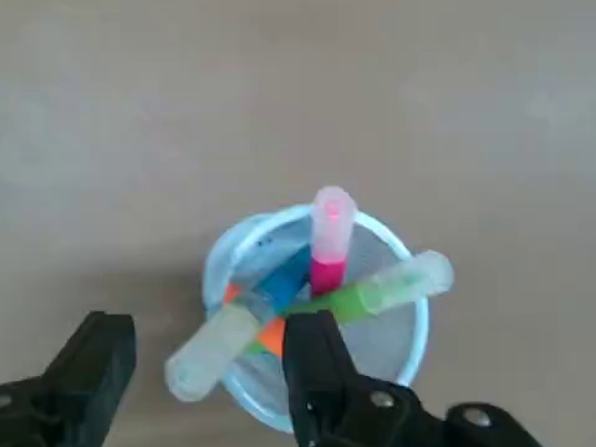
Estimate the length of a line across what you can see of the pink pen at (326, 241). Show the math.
Actual size ≈ 1.4 cm
Edge pixels: (312, 241), (349, 242)
Apparent size = √((349 − 312)² + (242 − 241)²) = 37 px
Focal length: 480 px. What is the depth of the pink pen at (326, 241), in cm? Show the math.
Depth = focal length × actual size ÷ apparent size = 480 × 1.4 ÷ 37 = 18.2 cm
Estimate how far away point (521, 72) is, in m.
0.318
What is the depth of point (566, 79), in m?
0.323
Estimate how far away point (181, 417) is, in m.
0.270
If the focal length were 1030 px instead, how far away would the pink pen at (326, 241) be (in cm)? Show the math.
Depth = focal length × actual size ÷ apparent size = 1030 × 1.4 ÷ 37 = 39.0 cm
